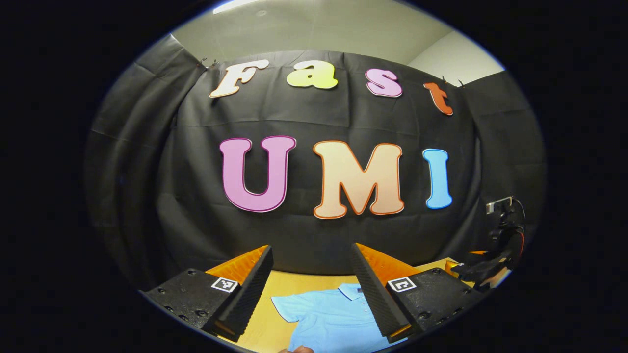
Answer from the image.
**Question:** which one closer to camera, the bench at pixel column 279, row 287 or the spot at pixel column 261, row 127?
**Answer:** bench at pixel column 279, row 287

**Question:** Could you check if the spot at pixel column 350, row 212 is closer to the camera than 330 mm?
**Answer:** no

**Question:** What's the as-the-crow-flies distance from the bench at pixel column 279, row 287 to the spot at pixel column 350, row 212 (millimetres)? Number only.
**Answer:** 430

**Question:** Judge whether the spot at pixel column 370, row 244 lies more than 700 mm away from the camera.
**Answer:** no

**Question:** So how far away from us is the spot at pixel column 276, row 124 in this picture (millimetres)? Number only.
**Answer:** 588

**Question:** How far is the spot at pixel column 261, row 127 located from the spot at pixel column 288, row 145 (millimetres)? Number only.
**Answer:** 171

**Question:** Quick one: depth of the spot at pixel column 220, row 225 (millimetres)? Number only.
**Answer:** 566

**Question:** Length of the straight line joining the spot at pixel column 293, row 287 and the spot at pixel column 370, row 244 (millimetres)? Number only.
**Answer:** 352

